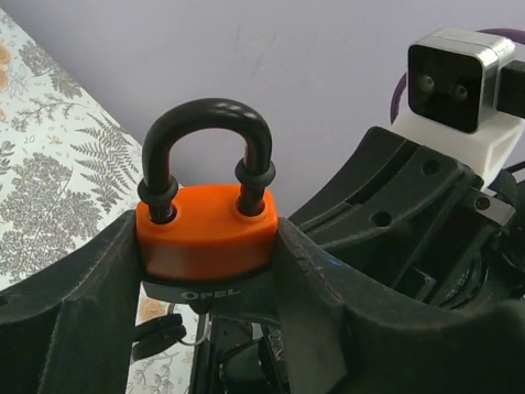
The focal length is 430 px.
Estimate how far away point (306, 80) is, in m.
0.573
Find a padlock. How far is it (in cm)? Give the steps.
Pixel: (205, 234)
Edges: (140, 203), (274, 203)
Size in pixels = 274 - 140 = 134 px
Physical size ~ 4.0 cm
Distance from the camera = focal length * physical size / size in pixels = 430 * 4.0 / 134 = 12.8 cm
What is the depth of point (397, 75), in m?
0.559
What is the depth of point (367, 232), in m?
0.181
